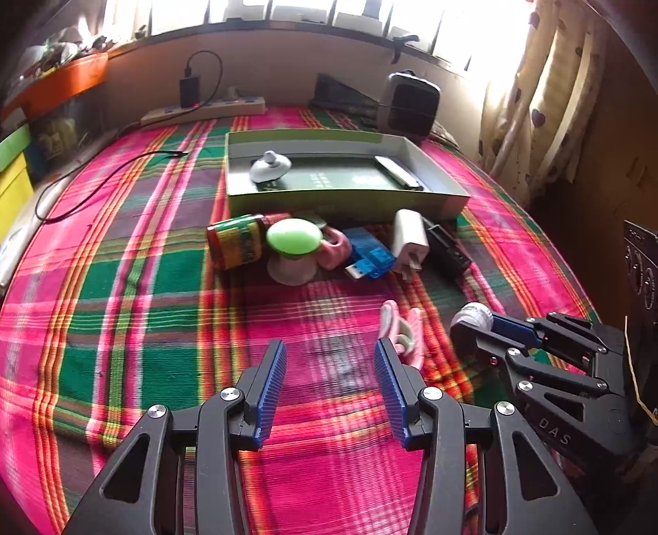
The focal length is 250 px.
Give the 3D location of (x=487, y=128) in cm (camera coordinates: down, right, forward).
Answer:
(-39.3, 41.4, 47.6)

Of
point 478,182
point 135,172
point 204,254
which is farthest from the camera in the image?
point 478,182

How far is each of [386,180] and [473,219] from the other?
11.9 cm

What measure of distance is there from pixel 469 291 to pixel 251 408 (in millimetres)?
189

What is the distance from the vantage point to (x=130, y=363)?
109mm

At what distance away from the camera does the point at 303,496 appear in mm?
87

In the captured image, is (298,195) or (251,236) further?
(298,195)

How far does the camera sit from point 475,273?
20.7cm

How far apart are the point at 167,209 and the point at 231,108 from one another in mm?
316

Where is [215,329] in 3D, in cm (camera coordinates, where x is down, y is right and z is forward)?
(2.9, -6.6, 13.5)

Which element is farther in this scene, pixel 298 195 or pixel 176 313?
pixel 298 195

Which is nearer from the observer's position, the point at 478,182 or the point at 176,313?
the point at 176,313

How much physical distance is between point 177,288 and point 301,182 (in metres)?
0.159

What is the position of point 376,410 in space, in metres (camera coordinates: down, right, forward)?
(0.070, 0.026, 0.121)

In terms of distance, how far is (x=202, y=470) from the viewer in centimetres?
4.4

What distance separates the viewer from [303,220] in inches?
6.89

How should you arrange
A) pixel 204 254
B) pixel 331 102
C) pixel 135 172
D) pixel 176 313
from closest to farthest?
pixel 176 313 → pixel 204 254 → pixel 135 172 → pixel 331 102

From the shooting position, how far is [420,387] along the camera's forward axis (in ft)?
0.263

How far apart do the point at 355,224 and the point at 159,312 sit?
156mm

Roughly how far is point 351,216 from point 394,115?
1.055ft

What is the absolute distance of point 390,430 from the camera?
0.114 m

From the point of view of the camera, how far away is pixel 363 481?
0.095 meters

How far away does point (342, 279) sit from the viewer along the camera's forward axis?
0.575 feet
